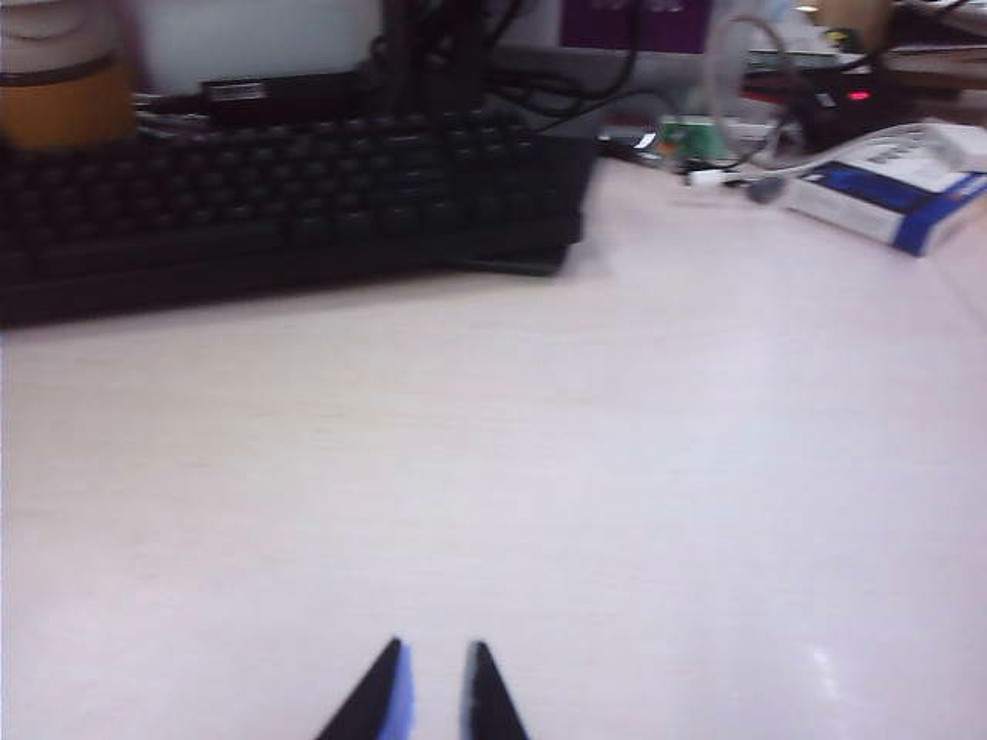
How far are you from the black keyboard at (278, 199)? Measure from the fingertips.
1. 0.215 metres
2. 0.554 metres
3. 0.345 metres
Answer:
3. 0.345 metres
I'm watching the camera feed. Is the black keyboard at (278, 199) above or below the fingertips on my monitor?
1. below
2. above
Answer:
2. above
